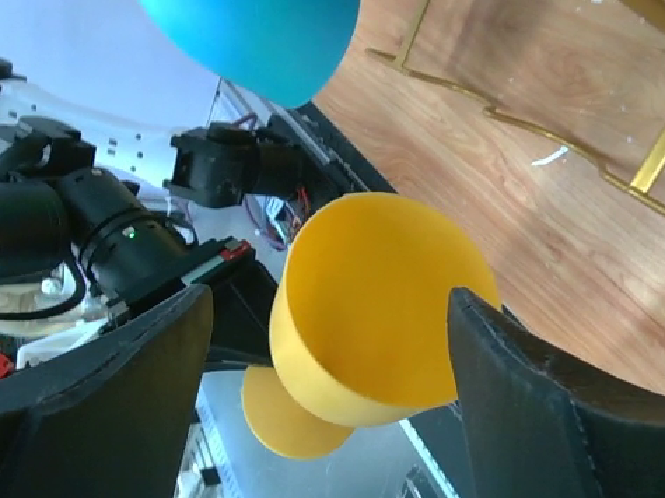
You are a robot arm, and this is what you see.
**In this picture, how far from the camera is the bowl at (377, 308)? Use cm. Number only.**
20

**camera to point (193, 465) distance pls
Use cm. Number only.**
90

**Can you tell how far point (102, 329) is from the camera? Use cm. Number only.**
30

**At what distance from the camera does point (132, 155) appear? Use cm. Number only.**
56

